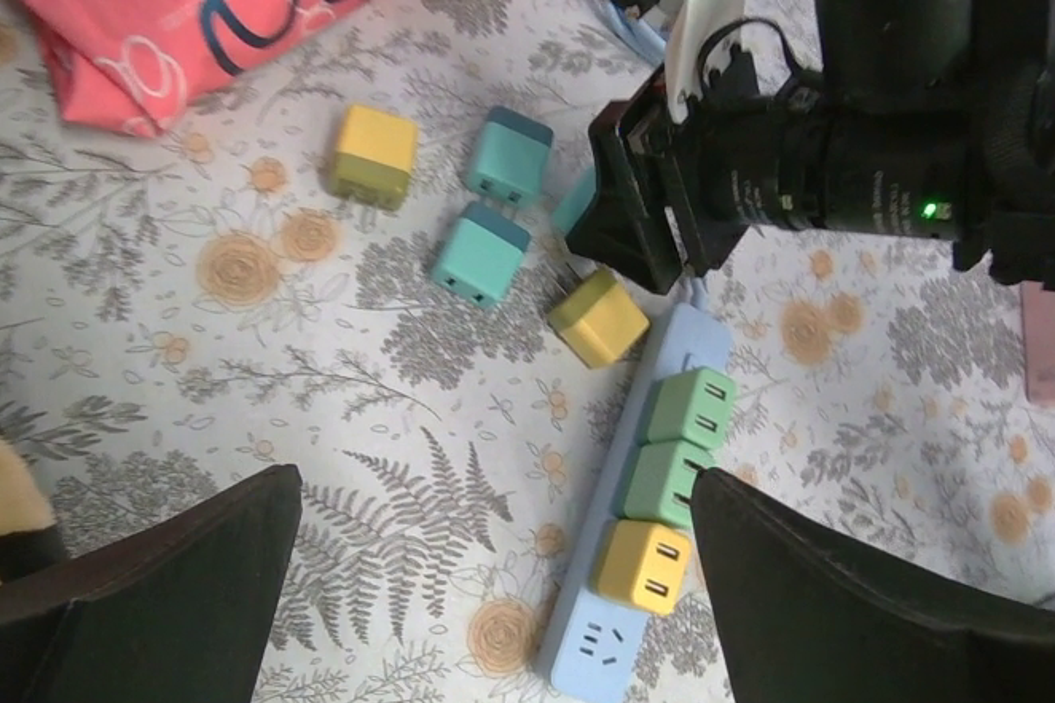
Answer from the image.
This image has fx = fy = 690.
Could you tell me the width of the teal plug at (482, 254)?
1.6 inches
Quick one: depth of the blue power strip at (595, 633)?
14.0 inches
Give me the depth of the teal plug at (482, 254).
14.6 inches
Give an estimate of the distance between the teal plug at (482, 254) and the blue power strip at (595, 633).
8.2 inches
